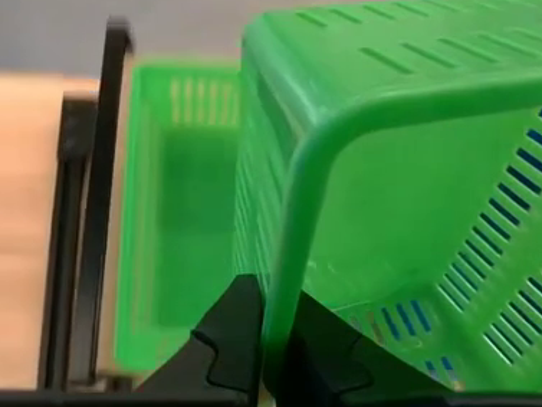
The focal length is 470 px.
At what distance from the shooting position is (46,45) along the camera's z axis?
1268 mm

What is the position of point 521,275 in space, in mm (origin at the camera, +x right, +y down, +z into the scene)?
(88, 26, 171)

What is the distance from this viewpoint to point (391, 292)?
20.1 centimetres

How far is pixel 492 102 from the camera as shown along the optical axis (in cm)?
7.1

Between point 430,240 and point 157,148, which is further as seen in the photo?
point 157,148

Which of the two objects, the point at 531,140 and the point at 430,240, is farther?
the point at 430,240

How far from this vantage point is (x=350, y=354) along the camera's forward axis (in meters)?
0.07

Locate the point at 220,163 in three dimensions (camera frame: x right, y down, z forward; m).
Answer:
(-0.032, -0.025, 0.287)

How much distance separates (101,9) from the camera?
51.73 inches

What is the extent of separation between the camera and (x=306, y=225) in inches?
2.80

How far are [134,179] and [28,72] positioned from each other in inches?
48.08

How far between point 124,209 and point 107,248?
0.95 inches

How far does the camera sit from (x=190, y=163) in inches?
11.18

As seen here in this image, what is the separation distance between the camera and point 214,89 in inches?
10.18

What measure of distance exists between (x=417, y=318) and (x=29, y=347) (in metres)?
0.34

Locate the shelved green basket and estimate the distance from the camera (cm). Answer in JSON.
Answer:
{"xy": [183, 229], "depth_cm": 27.5}

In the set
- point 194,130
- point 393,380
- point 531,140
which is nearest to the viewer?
point 393,380

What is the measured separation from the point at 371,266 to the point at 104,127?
16.3cm
